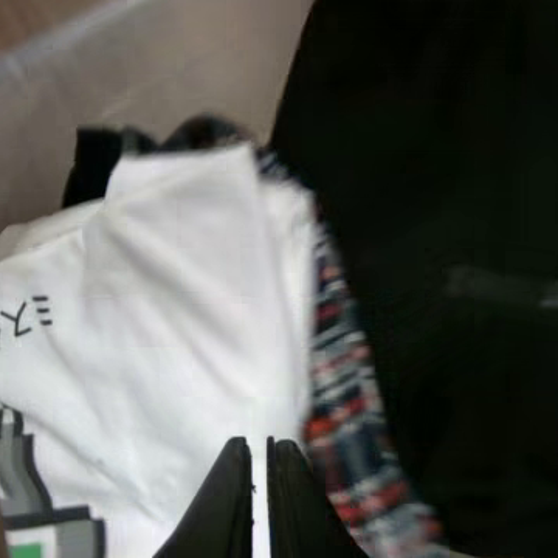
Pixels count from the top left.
### What's the depth of the black garment at pixel (479, 233) in this frame?
The camera is 221 mm from the black garment at pixel (479, 233).

### Need the left-right offset of the black garment at pixel (479, 233) wrt the fingertips.
That's 91 mm right.

### How far is the white garment at pixel (168, 295) from my fingertips?
That's about 88 mm.

